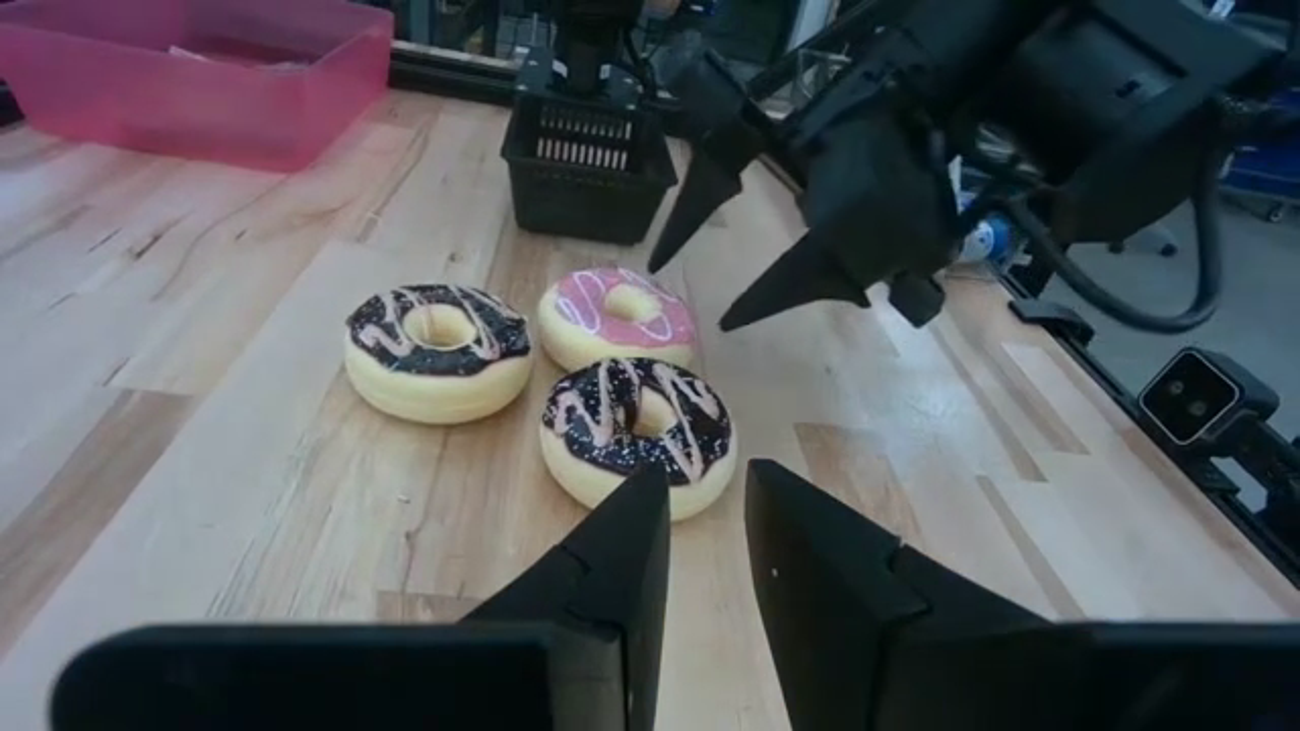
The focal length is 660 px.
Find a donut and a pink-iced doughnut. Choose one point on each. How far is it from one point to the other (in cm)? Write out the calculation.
Donut: at (439, 346), depth ≈ 29.5 cm
Pink-iced doughnut: at (612, 315), depth ≈ 33.9 cm
Gap across the image ≈ 7.7 cm
Depth gap = 33.9 - 29.5 = 4.4 cm
Total distance = sqrt(gap across the image^2 + depth gap^2) = sqrt(7.7^2 + 4.4^2) = 8.9 cm
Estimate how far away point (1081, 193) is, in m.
0.227
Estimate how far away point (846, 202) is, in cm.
25.7
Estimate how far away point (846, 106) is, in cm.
28.0
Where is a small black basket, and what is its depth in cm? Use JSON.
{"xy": [606, 173], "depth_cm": 41.3}
